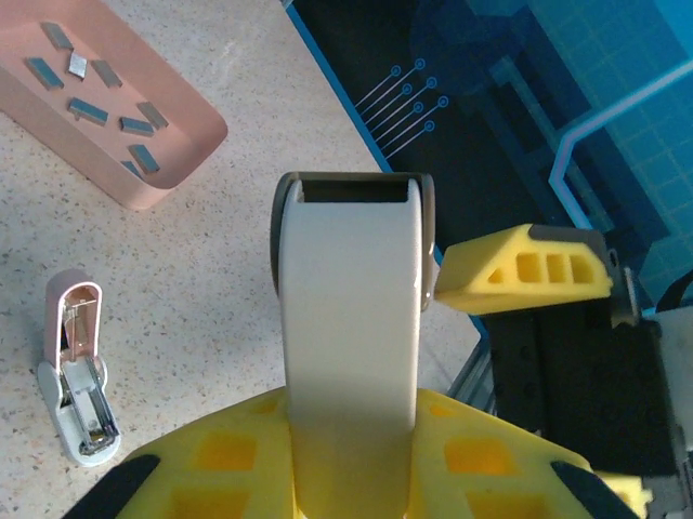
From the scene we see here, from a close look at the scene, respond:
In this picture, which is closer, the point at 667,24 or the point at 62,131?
the point at 62,131

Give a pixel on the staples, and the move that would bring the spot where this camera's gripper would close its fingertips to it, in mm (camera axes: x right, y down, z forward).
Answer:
(89, 110), offset (-213, -156, 250)

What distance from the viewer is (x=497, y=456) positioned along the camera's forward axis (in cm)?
6.8

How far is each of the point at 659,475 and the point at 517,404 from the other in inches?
2.19

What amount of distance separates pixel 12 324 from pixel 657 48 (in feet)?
2.367

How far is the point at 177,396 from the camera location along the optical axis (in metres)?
0.297

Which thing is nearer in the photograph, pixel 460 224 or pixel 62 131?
pixel 62 131

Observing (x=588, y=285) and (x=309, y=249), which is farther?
(x=588, y=285)

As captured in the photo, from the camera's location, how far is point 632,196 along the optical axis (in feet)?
1.901

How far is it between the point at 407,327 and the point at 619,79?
654mm

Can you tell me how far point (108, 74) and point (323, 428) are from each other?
419mm

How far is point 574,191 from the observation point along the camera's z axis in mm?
615

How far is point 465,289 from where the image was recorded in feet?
0.443

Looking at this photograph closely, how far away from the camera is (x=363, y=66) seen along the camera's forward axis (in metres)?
0.739

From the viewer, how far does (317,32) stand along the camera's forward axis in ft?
2.526

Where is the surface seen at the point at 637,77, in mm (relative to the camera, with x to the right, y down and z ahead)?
(379, -237, 544)

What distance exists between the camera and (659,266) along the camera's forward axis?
22.97 inches

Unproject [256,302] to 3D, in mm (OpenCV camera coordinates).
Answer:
(-83, 40, 387)
